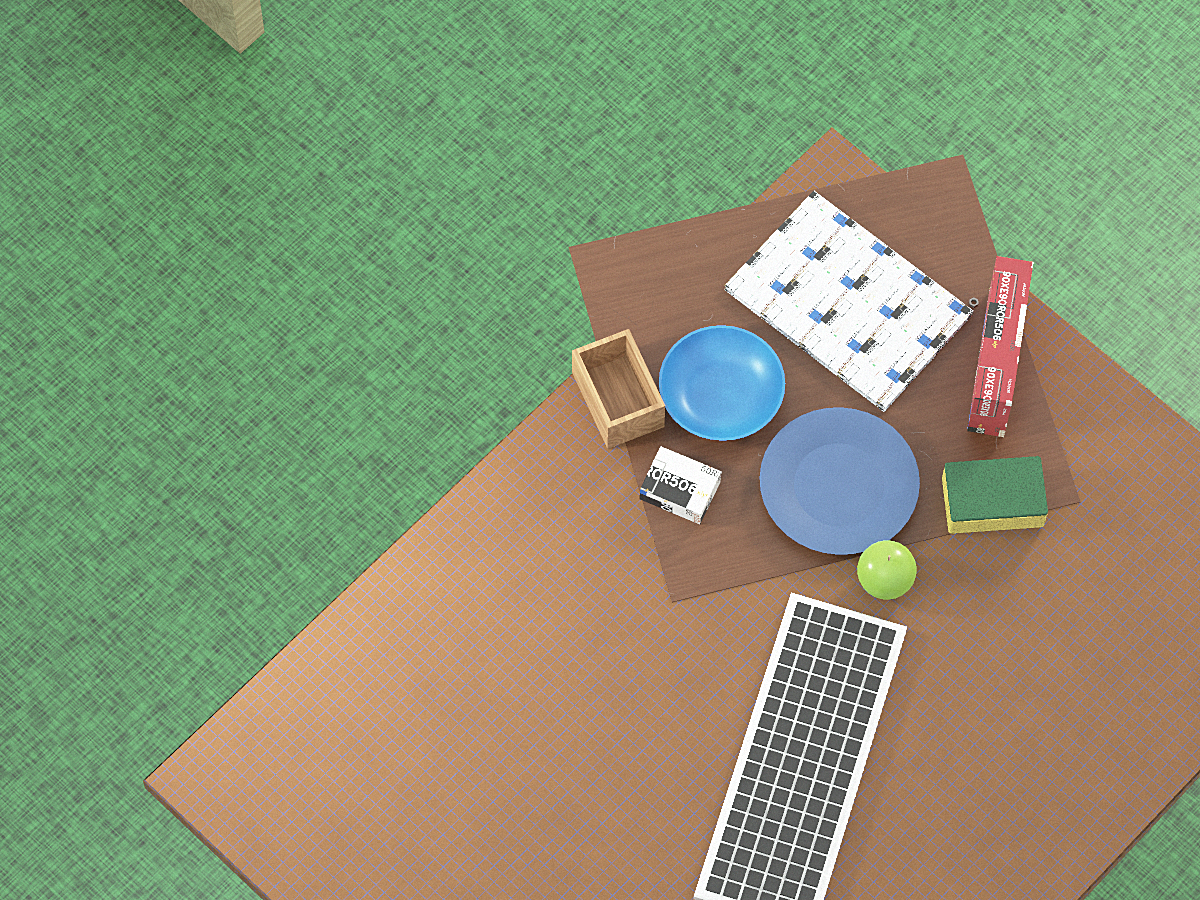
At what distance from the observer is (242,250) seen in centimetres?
558.4

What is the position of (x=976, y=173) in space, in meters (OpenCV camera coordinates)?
(0.522, -0.384, 5.637)

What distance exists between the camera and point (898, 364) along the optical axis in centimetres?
449.1

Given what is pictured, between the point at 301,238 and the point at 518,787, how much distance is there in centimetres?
147.8

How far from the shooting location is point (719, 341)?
14.744 feet

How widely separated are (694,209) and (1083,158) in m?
0.547

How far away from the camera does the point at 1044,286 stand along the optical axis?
5.568 m

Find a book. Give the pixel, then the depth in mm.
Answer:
(848, 300), 4522 mm

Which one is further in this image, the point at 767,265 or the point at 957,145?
the point at 957,145

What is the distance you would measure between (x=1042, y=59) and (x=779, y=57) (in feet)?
1.213

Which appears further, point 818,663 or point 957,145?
point 957,145

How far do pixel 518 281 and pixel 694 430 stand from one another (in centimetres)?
116.4

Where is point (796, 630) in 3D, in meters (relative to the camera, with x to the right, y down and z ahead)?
(0.211, 0.194, 4.359)

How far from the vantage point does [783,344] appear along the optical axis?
14.801 feet

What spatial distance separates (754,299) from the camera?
178.03 inches

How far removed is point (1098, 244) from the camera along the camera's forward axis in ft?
18.355

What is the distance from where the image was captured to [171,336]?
18.148 feet

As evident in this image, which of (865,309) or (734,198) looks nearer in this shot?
(865,309)

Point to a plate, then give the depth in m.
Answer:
(839, 480), 4.442 m
